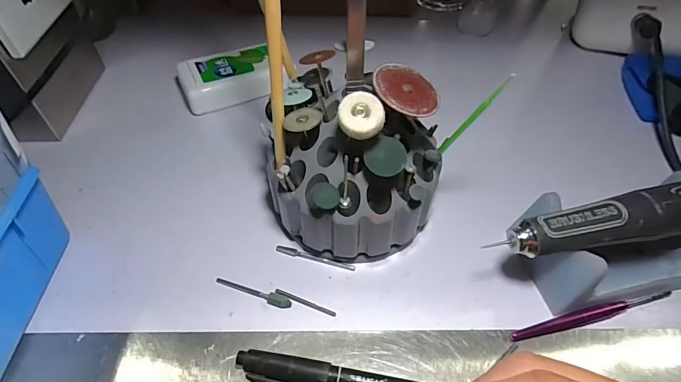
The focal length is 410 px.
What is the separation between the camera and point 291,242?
0.839ft

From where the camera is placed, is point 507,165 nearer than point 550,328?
No

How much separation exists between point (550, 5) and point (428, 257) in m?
0.412

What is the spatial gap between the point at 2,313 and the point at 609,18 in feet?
1.638

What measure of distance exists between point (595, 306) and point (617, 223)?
0.163ft

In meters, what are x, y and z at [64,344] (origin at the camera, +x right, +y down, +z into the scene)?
(-0.146, 0.081, 0.216)

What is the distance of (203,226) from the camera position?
0.270m

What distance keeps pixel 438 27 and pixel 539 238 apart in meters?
0.315

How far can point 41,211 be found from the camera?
225 mm

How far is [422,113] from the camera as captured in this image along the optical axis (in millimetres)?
193

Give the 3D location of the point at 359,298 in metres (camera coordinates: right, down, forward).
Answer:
(0.011, 0.062, 0.234)

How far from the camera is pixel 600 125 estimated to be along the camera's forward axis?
0.355 m

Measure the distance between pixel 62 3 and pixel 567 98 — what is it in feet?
1.403

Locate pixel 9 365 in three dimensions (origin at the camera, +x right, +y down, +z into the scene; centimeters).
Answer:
(-16.7, 8.8, 20.7)

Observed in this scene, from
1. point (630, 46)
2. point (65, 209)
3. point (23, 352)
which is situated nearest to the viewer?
point (23, 352)

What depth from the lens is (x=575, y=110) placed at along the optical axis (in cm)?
37.4

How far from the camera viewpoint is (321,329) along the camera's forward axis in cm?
22.3

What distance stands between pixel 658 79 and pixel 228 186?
1.080ft

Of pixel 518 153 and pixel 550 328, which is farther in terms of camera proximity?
pixel 518 153

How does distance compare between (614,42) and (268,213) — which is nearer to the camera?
(268,213)

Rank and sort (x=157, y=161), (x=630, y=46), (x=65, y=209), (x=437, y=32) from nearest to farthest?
(x=65, y=209) < (x=157, y=161) < (x=630, y=46) < (x=437, y=32)

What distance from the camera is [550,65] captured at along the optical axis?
404 millimetres

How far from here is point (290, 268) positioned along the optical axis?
0.245 meters
